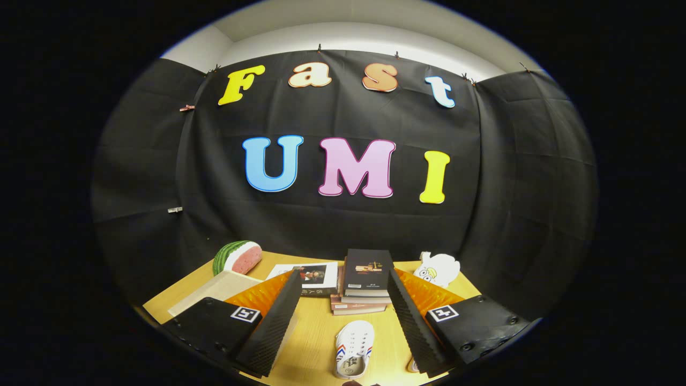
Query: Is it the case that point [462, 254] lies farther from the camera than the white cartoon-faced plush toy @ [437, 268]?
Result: yes
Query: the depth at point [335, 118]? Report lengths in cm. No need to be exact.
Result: about 82 centimetres
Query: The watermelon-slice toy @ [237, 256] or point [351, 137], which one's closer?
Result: the watermelon-slice toy @ [237, 256]
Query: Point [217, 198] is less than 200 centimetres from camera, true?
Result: yes
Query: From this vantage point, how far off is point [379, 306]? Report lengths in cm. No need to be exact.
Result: about 45 centimetres
